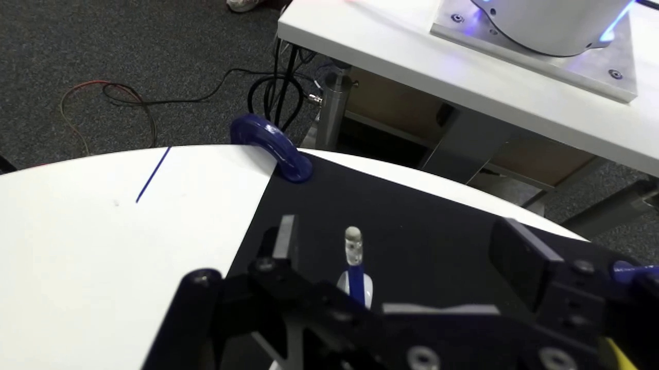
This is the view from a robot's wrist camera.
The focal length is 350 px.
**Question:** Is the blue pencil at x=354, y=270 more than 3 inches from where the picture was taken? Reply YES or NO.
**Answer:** YES

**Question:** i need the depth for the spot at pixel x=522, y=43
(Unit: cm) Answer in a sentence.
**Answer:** The spot at pixel x=522, y=43 appears at a camera distance of 42.7 centimetres.

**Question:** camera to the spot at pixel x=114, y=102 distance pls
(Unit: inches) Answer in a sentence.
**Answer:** In camera coordinates, the spot at pixel x=114, y=102 has a depth of 49.1 inches.

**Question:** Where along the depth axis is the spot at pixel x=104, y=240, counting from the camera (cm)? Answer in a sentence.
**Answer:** From the lens, the spot at pixel x=104, y=240 is about 29.7 centimetres away.

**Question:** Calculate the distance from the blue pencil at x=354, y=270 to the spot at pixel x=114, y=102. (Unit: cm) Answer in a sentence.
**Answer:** As the crow flies, the blue pencil at x=354, y=270 to the spot at pixel x=114, y=102 is 136.1 centimetres.

